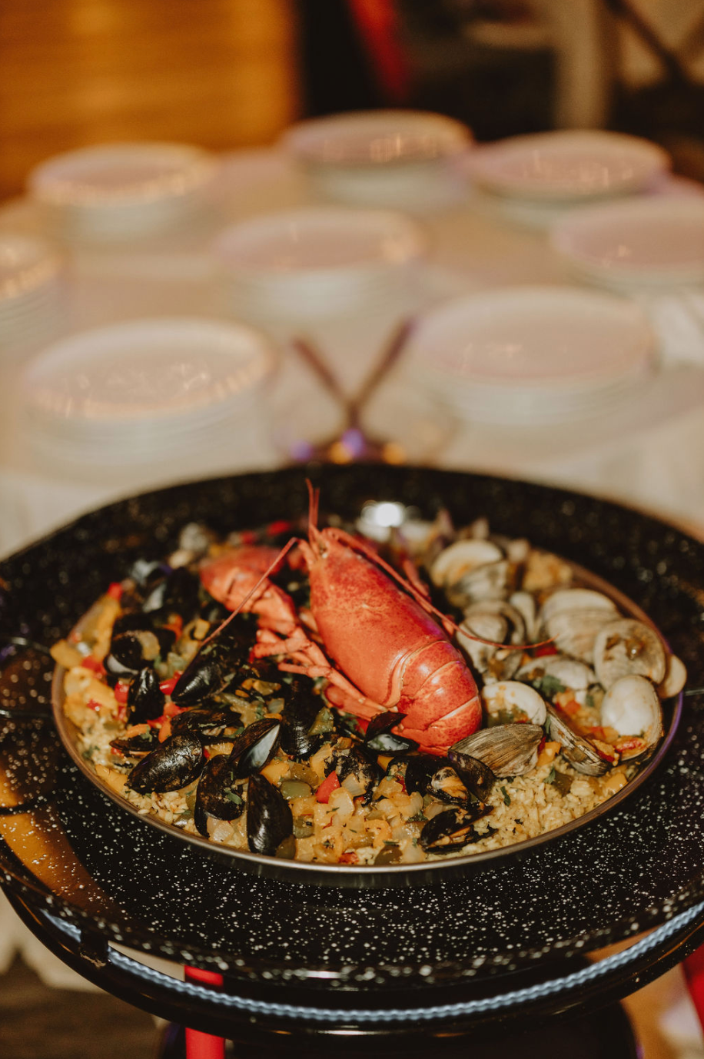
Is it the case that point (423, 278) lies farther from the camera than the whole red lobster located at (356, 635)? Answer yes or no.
Yes

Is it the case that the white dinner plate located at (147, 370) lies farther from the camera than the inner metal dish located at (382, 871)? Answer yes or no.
Yes

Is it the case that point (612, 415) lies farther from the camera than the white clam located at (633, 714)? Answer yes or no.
Yes

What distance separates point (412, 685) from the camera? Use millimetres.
937 mm, roughly.

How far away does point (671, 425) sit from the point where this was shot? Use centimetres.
The camera is 130.4 cm from point (671, 425).

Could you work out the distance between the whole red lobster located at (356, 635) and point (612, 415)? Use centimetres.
The distance is about 46.4 cm.

